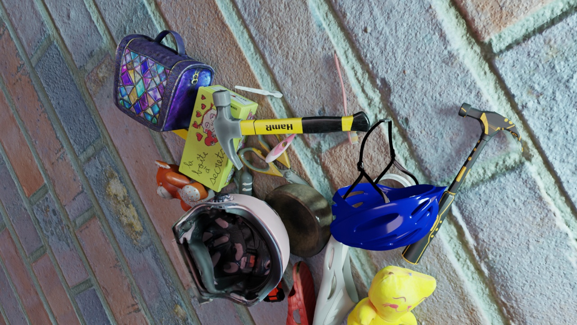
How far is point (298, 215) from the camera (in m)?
0.85
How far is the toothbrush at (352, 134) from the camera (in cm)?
82.7
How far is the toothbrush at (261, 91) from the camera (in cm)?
82.6
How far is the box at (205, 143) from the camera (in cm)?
96.4
